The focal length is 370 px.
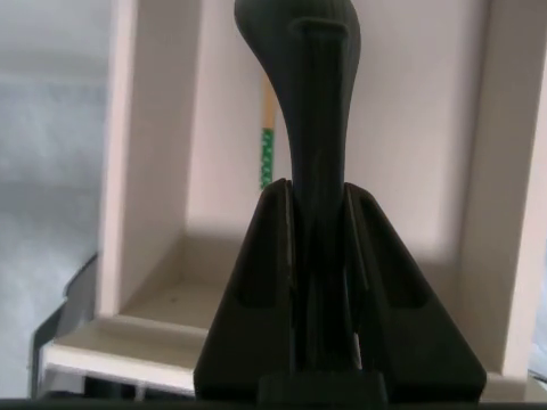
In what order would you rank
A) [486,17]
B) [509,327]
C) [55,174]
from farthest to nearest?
[55,174] > [486,17] > [509,327]

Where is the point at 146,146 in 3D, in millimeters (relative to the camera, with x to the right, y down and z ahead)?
(-118, -54, 350)

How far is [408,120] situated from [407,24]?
0.109 metres

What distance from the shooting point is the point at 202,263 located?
45.0 centimetres

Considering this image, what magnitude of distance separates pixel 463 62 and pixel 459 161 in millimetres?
110

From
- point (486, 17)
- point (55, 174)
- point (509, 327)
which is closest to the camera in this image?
point (509, 327)

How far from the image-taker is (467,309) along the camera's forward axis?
14.11 inches

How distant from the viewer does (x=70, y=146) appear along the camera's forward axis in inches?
37.59

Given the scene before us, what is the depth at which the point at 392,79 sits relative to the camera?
0.418m

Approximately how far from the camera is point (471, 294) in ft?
1.175

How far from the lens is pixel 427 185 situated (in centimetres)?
41.1

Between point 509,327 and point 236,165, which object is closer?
point 509,327

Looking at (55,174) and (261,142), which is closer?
(261,142)

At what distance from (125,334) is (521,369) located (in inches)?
12.64

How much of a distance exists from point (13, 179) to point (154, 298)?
84.2 cm

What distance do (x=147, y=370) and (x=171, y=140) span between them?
0.731ft

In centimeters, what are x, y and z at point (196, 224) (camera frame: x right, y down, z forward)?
(-9.2, 2.4, 44.9)

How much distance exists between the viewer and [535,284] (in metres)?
0.269

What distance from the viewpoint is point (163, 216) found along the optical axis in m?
0.395

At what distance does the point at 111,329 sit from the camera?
0.330 m

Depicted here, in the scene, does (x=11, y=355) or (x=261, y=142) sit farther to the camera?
(x=11, y=355)

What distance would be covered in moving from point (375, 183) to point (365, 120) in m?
0.074

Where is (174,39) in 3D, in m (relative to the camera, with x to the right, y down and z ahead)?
(-0.099, -0.167, 0.378)
